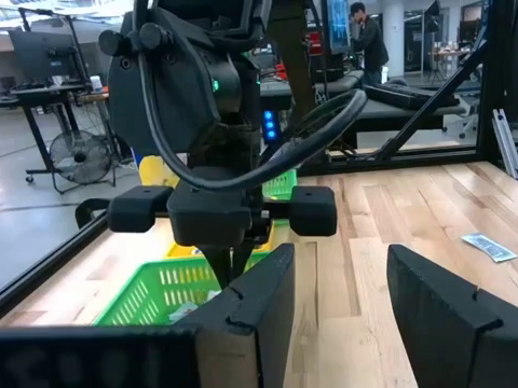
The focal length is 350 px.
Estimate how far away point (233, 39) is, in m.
0.222
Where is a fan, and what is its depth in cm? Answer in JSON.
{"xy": [81, 155], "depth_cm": 341.7}
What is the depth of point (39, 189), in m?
3.421
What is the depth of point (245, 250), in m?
0.311
